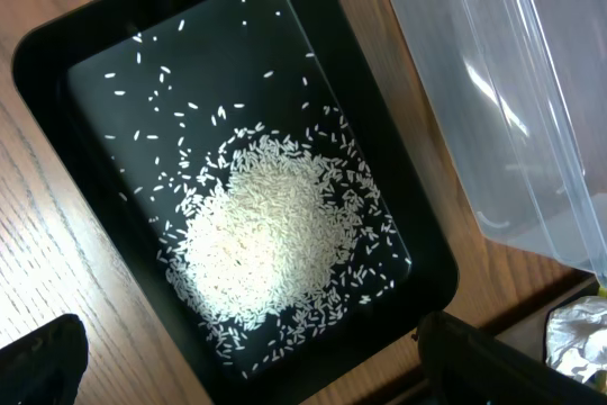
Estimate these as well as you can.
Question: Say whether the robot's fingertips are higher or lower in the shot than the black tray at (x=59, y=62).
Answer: Lower

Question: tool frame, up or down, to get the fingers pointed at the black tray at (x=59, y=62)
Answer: up

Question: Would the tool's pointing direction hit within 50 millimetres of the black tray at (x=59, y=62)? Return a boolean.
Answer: False

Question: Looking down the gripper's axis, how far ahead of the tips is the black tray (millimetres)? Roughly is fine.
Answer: 161

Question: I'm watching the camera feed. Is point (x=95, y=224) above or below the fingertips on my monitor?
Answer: Above

